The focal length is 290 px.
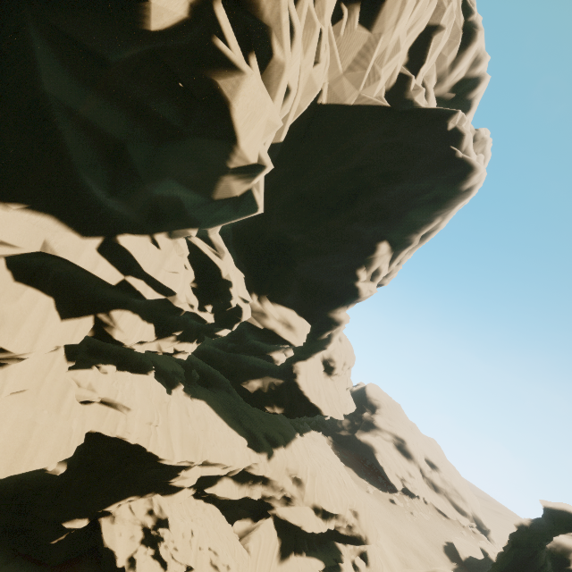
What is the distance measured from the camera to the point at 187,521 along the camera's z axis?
16219 mm

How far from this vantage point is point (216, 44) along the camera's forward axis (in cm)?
579

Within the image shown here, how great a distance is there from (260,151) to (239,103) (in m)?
1.95

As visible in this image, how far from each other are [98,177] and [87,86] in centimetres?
207

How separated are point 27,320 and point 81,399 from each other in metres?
5.83

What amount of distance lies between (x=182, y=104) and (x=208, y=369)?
112 ft

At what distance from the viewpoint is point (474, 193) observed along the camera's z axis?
80.0ft

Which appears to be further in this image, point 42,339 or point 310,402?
point 310,402

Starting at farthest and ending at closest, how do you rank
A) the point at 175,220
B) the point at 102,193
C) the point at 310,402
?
the point at 310,402 > the point at 175,220 > the point at 102,193

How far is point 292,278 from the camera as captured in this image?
22984mm

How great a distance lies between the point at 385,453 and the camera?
227ft

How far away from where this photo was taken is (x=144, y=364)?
16844mm

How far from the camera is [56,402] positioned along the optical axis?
9.25 m

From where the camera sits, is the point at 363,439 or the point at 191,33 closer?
the point at 191,33

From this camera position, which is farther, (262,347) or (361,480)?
(361,480)

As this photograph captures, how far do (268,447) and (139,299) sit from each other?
20.9m

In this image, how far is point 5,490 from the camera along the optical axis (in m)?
11.5

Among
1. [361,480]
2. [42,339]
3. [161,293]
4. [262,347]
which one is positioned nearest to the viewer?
[42,339]

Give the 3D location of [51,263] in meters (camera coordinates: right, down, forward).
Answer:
(-6.87, -0.67, 8.38)

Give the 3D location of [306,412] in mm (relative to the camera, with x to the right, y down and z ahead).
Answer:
(1950, 12264, 27734)

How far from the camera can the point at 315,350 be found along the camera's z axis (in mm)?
31344

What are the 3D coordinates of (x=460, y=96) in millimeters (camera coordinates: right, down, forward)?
(15130, -16446, 24766)

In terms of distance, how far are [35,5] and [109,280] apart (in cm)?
660
